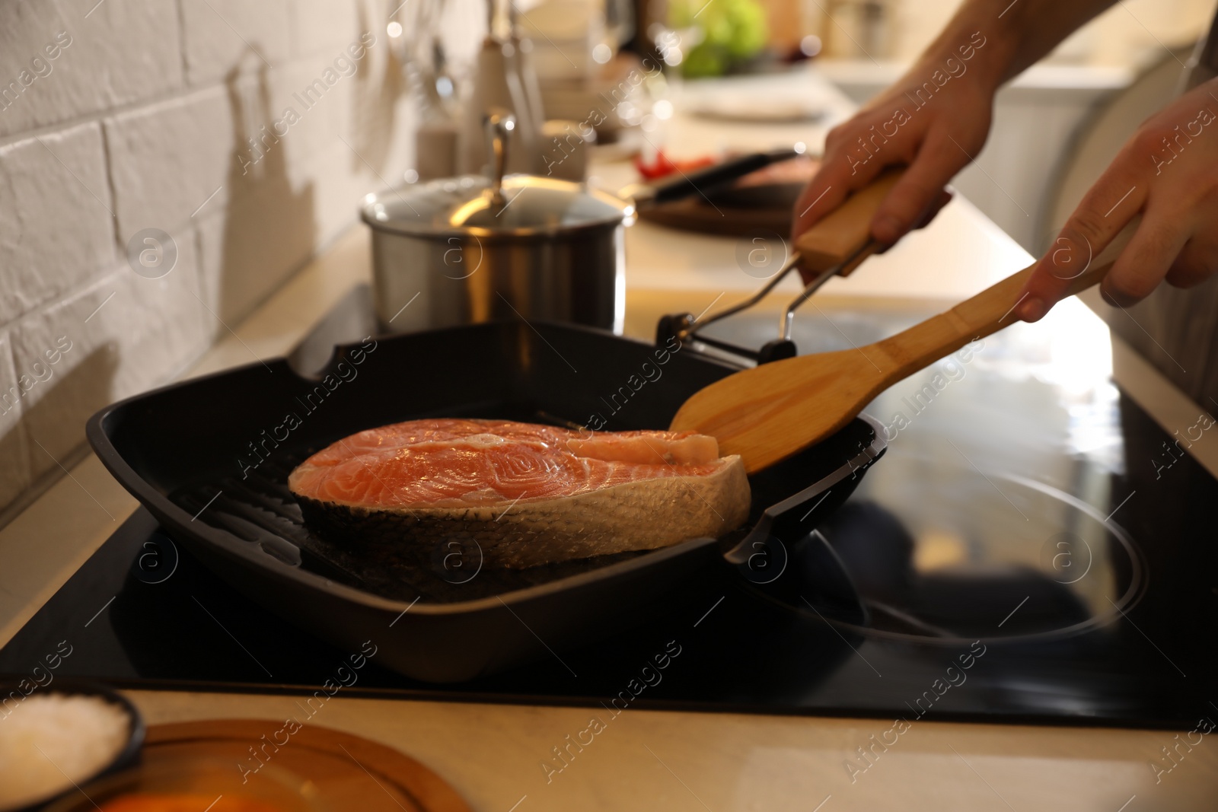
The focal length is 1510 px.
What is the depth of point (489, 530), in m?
0.59
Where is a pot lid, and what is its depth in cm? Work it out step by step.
Position in the image: (490, 215)
Edge pixels: (363, 208), (633, 208)
Span in pixels = 633 - 363 = 270 px
Physical span ~ 14.5 cm
Distance = focal length * physical span / span in pixels = 1510 * 14.5 / 270 = 81.1 cm
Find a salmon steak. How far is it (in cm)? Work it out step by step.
Position in the image: (518, 492)
Edge pixels: (291, 488), (748, 492)
Span in pixels = sqrt((748 - 291)**2 + (492 - 488)**2) = 457 px
Physical span ~ 18.4 cm
Distance = focal length * physical span / span in pixels = 1510 * 18.4 / 457 = 60.8 cm
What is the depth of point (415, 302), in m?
0.82
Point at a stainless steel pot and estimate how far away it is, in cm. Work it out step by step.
Position in the image: (497, 249)
Edge pixels: (373, 249), (624, 249)
Span in pixels = 624 - 373 = 251 px
Physical span ~ 13.5 cm
Distance = focal length * physical span / span in pixels = 1510 * 13.5 / 251 = 81.2 cm
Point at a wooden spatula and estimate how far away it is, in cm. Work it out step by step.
Position in the image: (846, 374)
Edge pixels: (674, 428), (1120, 243)
Span in pixels = sqrt((1120 - 674)**2 + (428 - 243)**2) = 483 px
Physical span ~ 20.9 cm
Distance = focal length * physical span / span in pixels = 1510 * 20.9 / 483 = 65.3 cm
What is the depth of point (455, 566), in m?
0.60
